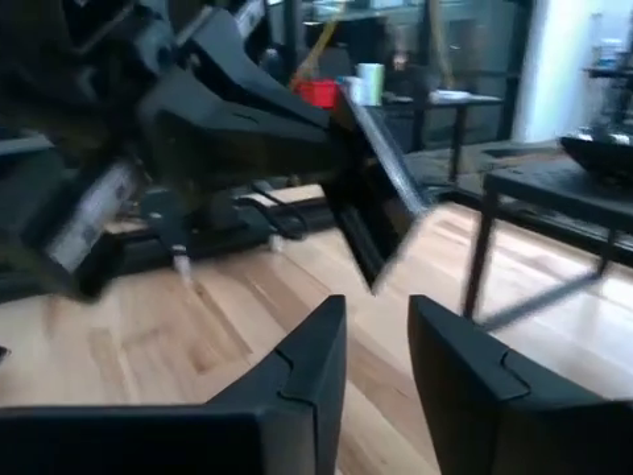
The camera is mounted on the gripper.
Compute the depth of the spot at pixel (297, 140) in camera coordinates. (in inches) 7 inches
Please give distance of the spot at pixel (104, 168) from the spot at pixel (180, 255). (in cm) 29 centimetres
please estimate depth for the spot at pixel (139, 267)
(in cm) 45 centimetres
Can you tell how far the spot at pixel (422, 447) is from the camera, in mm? 243 millimetres
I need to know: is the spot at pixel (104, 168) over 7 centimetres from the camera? yes
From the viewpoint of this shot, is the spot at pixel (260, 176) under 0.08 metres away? no
